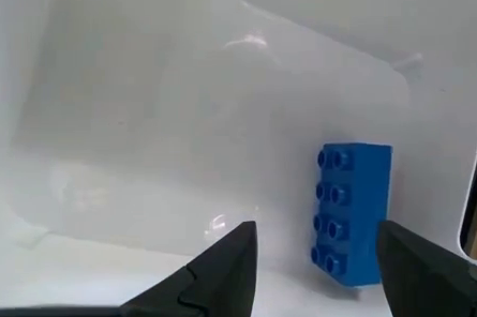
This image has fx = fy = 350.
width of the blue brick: 0.036 m
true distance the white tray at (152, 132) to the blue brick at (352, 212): 0.100 m
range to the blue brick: 0.162 m
